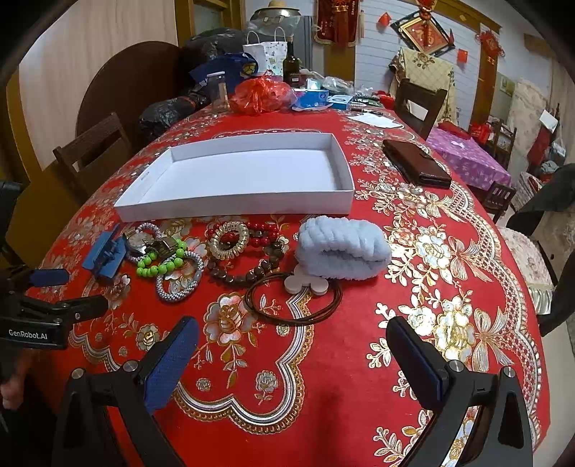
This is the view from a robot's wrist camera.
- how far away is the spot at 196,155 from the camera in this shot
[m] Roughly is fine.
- Looks like 0.39 m.
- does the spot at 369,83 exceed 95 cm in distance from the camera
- Yes
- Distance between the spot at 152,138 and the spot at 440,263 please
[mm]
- About 1074 mm apart.
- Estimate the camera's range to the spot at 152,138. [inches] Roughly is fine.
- Depth: 29 in.
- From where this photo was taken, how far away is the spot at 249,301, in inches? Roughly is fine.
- Looks like 7 in.
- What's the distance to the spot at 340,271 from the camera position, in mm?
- 180 mm from the camera.
